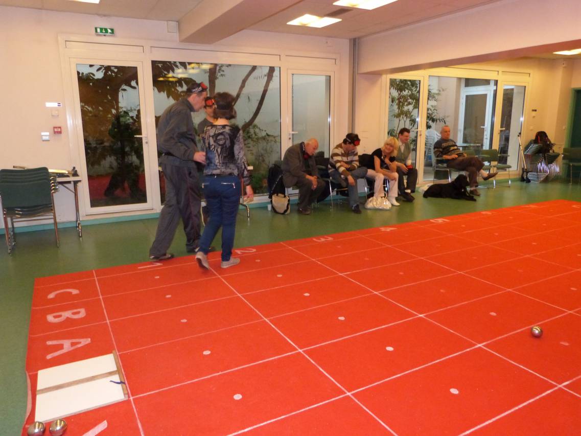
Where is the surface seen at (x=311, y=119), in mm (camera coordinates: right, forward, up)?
(392, 8109, 1793)

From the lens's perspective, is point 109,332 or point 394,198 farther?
point 394,198

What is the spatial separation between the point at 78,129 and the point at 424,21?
5.28 m

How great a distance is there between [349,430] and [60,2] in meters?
5.77

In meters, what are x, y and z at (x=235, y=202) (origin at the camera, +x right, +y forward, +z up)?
(-0.51, 4.07, 0.14)

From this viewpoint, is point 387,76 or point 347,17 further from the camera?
point 387,76

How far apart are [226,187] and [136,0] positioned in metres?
3.00

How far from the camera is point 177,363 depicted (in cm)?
261

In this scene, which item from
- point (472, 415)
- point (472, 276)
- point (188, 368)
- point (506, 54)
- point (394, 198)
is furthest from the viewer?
point (394, 198)

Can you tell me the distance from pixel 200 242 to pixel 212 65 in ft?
12.8

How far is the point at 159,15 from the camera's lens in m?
6.04

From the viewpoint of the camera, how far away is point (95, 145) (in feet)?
20.9

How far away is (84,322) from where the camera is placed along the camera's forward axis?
3.15 m

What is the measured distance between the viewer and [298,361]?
8.61 feet

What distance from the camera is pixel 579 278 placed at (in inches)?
155

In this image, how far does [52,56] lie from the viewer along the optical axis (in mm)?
5844

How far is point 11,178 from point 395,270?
14.3 feet

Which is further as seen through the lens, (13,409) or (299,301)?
(299,301)

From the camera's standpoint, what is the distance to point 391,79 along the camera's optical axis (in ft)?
28.7

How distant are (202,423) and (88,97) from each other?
5.44 m

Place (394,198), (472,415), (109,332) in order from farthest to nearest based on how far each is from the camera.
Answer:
(394,198), (109,332), (472,415)

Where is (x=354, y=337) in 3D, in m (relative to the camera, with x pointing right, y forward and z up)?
(0.42, 2.91, -0.78)

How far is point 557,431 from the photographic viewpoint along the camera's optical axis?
2.03m
